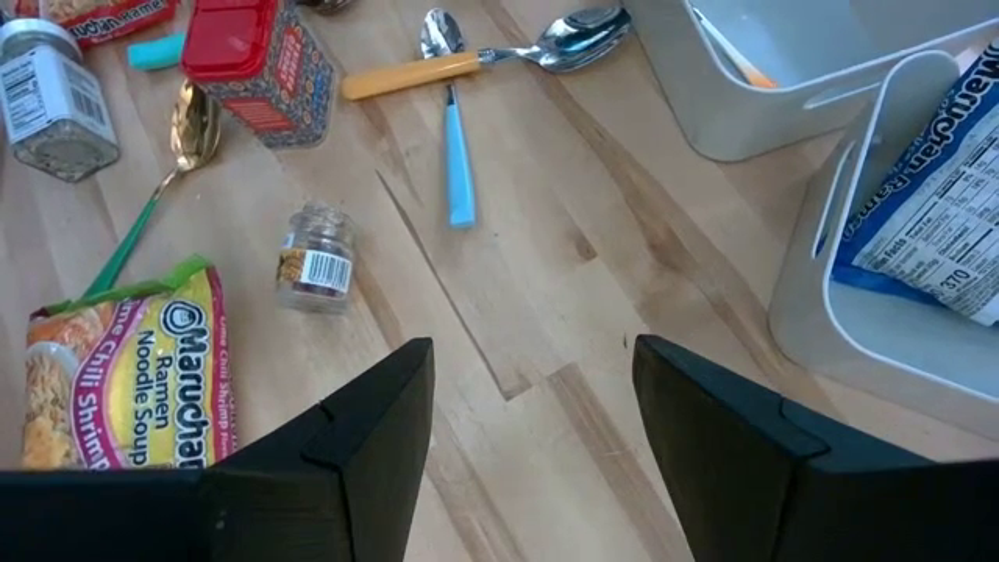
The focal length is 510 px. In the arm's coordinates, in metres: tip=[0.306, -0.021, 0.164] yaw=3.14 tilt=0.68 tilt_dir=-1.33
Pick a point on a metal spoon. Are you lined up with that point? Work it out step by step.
Metal spoon: pixel (581, 36)
Going straight down, the gripper lands at: (579, 405)
Offset right in the image ≈ 0.012 m
Offset up in the image ≈ 0.217 m
Image right, in the arm's axes = (cos(yaw), sin(yaw)) = (cos(3.14), sin(3.14)) = (-1.000, 0.002)
Image up, in the arm's axes = (-sin(yaw), cos(yaw)) = (-0.002, -1.000)
Move = offset right * image right + offset up * image up = 0.012 * (-1.000, 0.002) + 0.217 * (-0.002, -1.000) = (-0.012, -0.217) m
Target = tip + move = (0.306, -0.021) + (-0.012, -0.217) = (0.294, -0.238) m
Length of the move = sqrt((-0.012)^2 + (-0.217)^2) = 0.217 m
Lined up (within 0.02 m)? 0.217 >= 0.02, so no
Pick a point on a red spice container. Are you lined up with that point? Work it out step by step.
Red spice container: pixel (255, 61)
Going straight down, the gripper lands at: (579, 405)
Offset right in the image ≈ -0.158 m
Offset up in the image ≈ 0.172 m
Image right, in the arm's axes = (cos(yaw), sin(yaw)) = (cos(3.14), sin(3.14)) = (-1.000, 0.002)
Image up, in the arm's axes = (-sin(yaw), cos(yaw)) = (-0.002, -1.000)
Move = offset right * image right + offset up * image up = -0.158 * (-1.000, 0.002) + 0.172 * (-0.002, -1.000) = (0.158, -0.172) m
Target = tip + move = (0.306, -0.021) + (0.158, -0.172) = (0.464, -0.193) m
Length of the move = sqrt(0.158^2 + (-0.172)^2) = 0.234 m
Lined up (within 0.02 m)? 0.234 >= 0.02, so no
